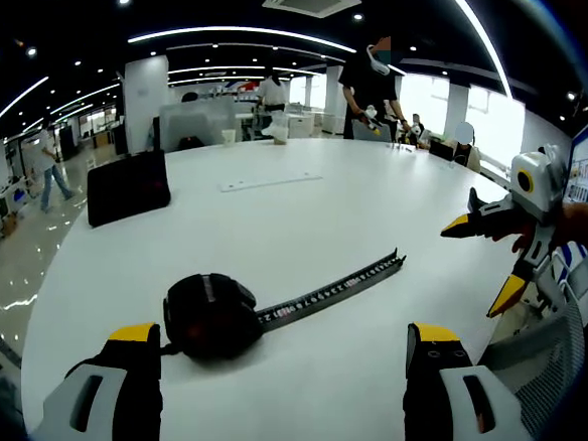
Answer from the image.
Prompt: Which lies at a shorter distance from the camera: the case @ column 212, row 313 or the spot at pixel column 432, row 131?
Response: the case @ column 212, row 313

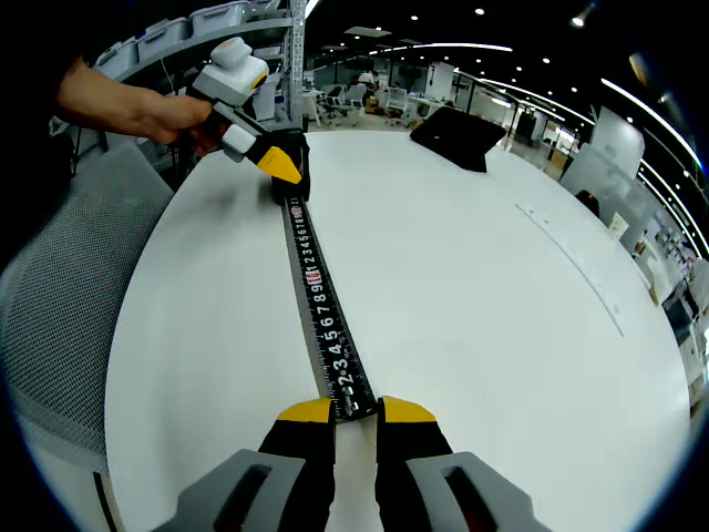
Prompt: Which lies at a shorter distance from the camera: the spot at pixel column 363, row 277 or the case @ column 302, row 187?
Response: the spot at pixel column 363, row 277

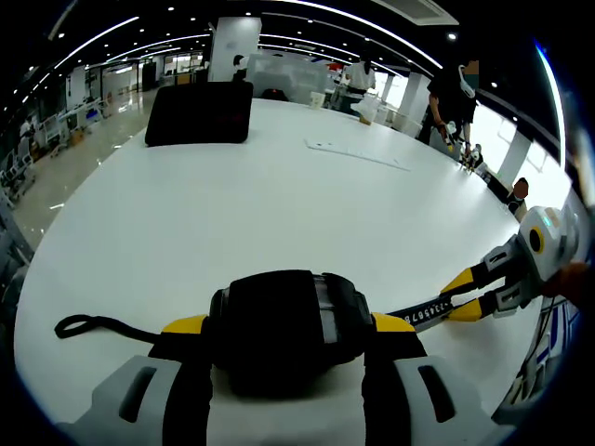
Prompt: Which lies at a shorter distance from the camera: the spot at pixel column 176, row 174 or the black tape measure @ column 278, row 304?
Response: the black tape measure @ column 278, row 304

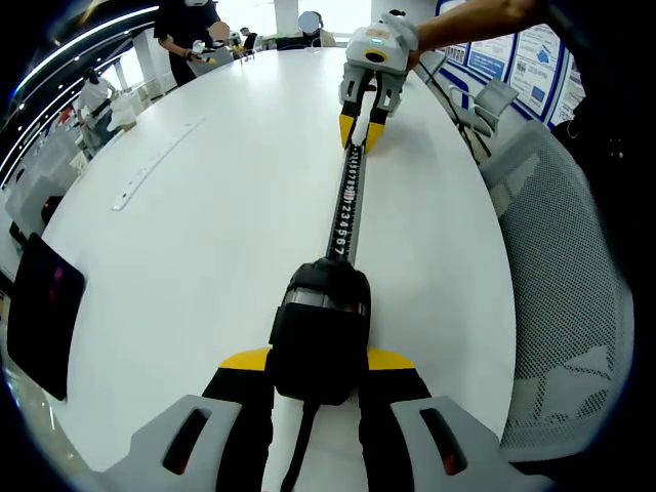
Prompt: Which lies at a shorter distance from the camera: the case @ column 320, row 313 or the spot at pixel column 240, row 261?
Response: the case @ column 320, row 313

